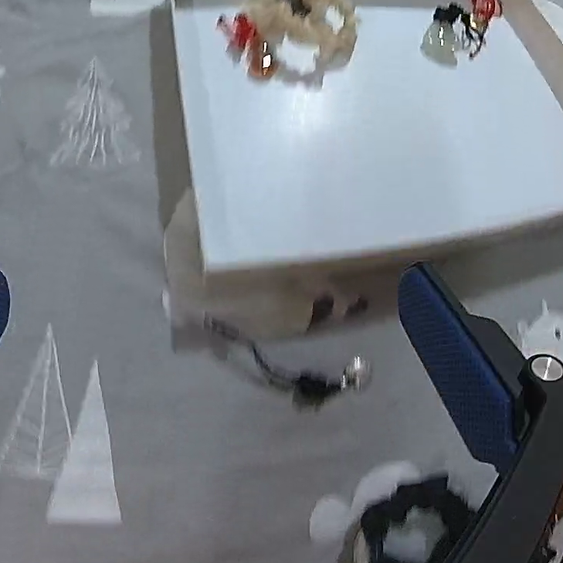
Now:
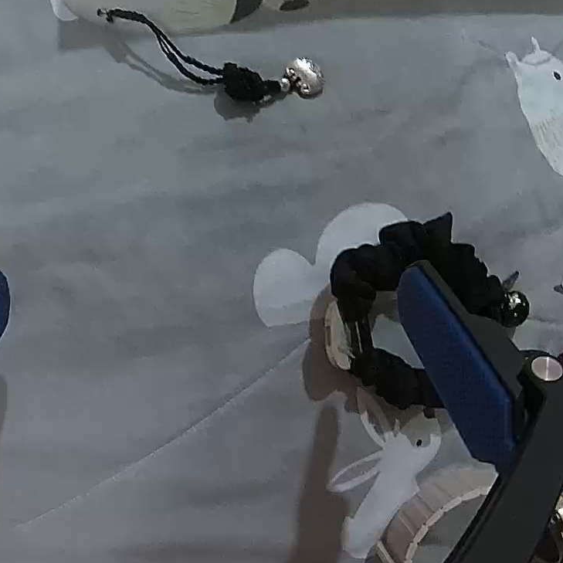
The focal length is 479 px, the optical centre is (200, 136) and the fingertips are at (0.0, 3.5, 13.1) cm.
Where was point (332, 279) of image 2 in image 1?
[362, 520]
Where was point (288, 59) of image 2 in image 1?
[347, 360]
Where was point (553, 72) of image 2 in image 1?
[555, 330]
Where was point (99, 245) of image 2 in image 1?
[206, 497]
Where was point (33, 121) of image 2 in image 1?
[154, 407]
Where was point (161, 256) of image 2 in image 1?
[249, 504]
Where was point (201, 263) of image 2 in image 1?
[276, 507]
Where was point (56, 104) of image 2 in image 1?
[173, 396]
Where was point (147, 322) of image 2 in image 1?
[238, 545]
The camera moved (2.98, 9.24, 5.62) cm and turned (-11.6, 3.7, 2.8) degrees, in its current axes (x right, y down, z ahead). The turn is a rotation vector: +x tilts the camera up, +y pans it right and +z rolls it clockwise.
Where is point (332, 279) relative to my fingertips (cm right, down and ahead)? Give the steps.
Match in image 1: (362, 520)
Lens distortion: too large to triangulate
Estimated depth ≈ 13.4 cm
Right of the camera ≈ 3.9 cm
Down from the camera ≈ 4.3 cm
Offset = (right, down, depth) - fingertips = (3.9, 4.3, 13.4) - (0.0, 3.5, 13.1) = (3.9, 0.8, 0.3) cm
If I closed now, would that point be between the fingertips? maybe
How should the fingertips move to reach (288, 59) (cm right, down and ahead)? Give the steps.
Match in image 1: (347, 360)
Lens distortion: too large to triangulate
Estimated depth ≈ 17.9 cm
Right of the camera = (x - centre x) × depth / focal length = (288 - 200) × 17.9 / 479 = 3.3 cm
Down from the camera = (y - centre y) × depth / focal length = (59 - 136) × 17.9 / 479 = -2.9 cm
Offset = (right, down, depth) - fingertips = (3.3, -2.9, 17.9) - (0.0, 3.5, 13.1) = (3.3, -6.4, 4.8) cm
If I closed now, would that point be between the fingertips? no
